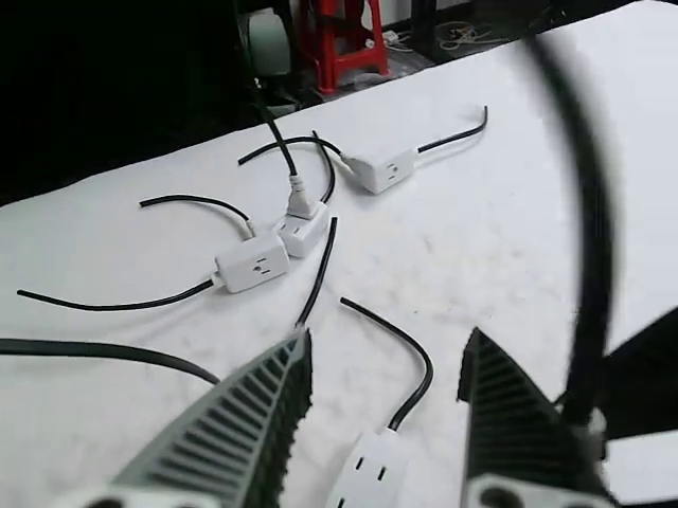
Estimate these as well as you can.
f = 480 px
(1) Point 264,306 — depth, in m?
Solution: approx. 0.340 m
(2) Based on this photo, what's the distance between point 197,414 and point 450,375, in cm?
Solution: approx. 22.0 cm
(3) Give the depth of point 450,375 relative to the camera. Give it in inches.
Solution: approx. 11.3 in
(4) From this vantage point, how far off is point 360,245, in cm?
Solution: approx. 37.3 cm
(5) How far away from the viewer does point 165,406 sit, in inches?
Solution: approx. 11.5 in
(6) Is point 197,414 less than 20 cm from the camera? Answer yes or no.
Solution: yes
